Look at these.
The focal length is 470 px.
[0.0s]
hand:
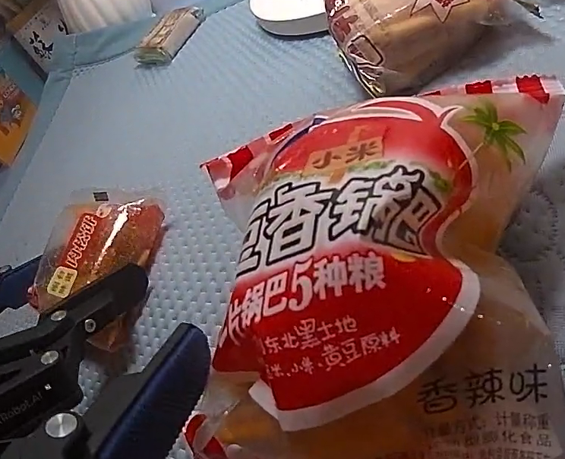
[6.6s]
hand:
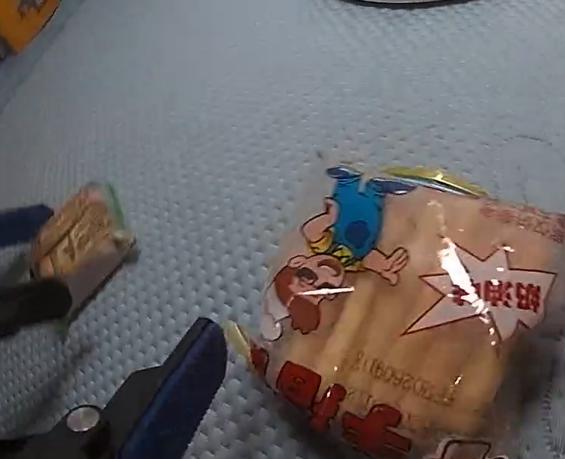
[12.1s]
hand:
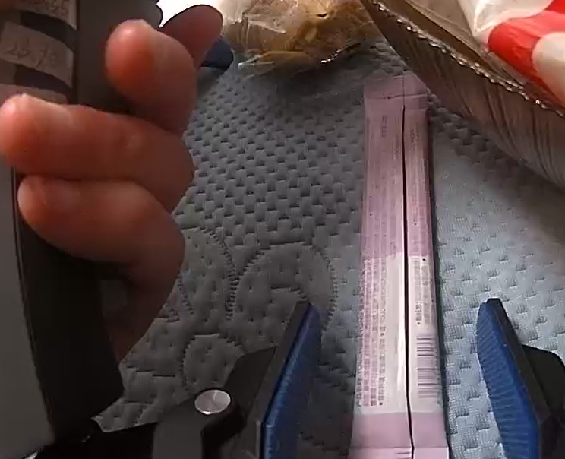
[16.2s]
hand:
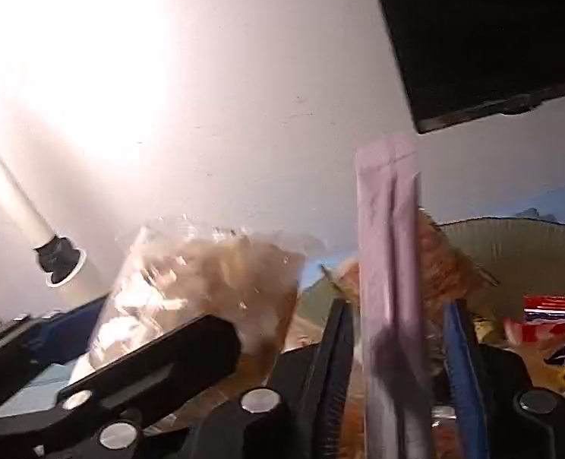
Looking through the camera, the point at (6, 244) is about 0.485 m away.
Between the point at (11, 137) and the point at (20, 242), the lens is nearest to the point at (11, 137).
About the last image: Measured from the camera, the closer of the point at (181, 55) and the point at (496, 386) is the point at (496, 386).
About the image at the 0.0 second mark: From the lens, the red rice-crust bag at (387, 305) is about 0.080 m away.
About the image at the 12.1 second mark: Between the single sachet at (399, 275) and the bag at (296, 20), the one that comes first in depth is the single sachet.
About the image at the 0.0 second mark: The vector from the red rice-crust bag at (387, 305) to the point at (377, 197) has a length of 0.021 m.
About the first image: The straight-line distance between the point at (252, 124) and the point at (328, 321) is 0.164 m.
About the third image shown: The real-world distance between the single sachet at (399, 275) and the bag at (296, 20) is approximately 0.111 m.
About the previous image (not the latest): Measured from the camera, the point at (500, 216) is 0.130 m away.
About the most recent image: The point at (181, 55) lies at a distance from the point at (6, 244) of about 0.324 m.
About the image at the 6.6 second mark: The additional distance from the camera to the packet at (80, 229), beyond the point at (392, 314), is 0.087 m.
